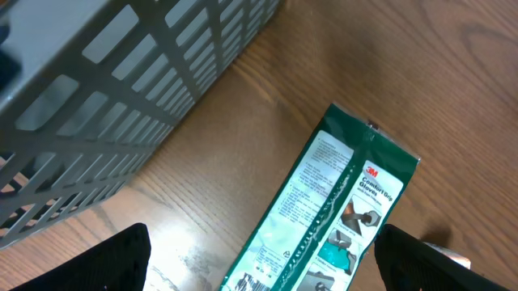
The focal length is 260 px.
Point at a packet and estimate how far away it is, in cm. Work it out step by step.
Location: (351, 172)
Opposite edges: (276, 195), (366, 250)
Apparent size = √((366 - 276)² + (250 - 195)²) = 105 px
Actual size ≈ 12.9 cm
Distance from the camera = focal length · actual size / apparent size = 260 · 12.9 / 105 = 31.9 cm
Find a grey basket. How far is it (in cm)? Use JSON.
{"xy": [94, 105], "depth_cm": 12.6}
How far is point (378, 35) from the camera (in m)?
0.363
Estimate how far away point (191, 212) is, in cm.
32.7
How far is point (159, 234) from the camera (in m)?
0.323
